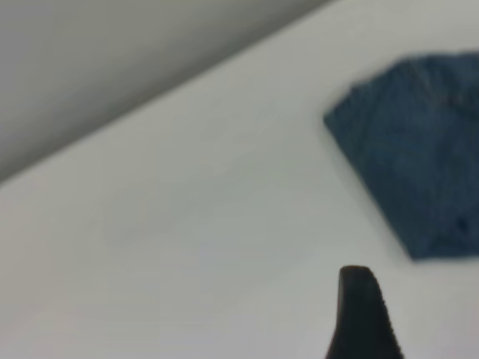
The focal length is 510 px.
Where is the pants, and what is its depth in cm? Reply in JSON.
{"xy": [441, 177], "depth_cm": 56.6}
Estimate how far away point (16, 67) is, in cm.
63.3
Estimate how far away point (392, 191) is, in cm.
58.5
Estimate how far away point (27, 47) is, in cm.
61.8
